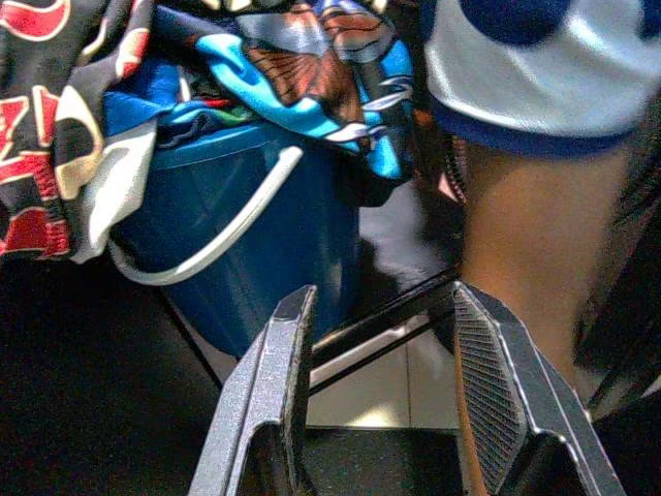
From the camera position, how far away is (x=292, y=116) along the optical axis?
26.6 cm

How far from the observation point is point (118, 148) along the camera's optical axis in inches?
9.46

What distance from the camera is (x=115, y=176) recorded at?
0.25 m

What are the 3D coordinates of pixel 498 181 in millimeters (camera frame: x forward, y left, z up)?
(223, -86, 35)

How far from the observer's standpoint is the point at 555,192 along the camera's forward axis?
208mm

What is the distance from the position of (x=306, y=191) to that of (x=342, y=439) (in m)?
0.62

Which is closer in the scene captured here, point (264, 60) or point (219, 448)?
point (219, 448)

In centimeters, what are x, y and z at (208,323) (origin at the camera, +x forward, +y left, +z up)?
(44.6, 13.3, -8.0)

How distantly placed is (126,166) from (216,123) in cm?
6.0

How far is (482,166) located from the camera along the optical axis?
228mm

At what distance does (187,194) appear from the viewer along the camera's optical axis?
299 millimetres

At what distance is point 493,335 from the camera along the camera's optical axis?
8.4cm

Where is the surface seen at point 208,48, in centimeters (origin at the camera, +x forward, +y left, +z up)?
(25.2, 7.5, 11.8)

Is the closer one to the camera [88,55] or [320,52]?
[88,55]

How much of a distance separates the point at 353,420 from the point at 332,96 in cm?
69.2

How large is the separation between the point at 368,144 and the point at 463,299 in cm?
20.7

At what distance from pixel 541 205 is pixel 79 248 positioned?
26.4 cm

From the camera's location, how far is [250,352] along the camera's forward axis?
8.1 cm

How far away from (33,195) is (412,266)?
1.401ft

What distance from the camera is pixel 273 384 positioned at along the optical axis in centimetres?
7.3

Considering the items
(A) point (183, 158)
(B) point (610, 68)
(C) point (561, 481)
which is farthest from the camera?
(A) point (183, 158)

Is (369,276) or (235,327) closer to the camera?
(235,327)

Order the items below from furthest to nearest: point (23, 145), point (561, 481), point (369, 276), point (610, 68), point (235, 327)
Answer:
point (369, 276), point (235, 327), point (23, 145), point (610, 68), point (561, 481)
